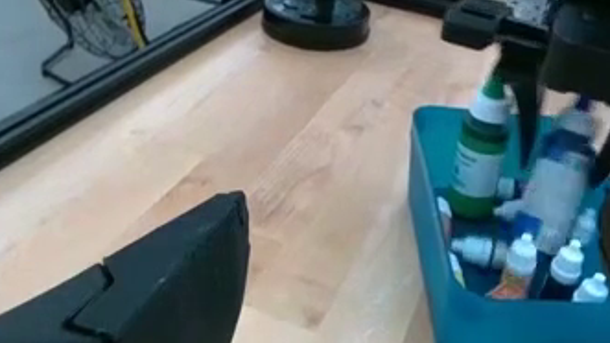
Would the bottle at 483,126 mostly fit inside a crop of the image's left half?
No
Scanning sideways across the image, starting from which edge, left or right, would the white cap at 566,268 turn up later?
Left
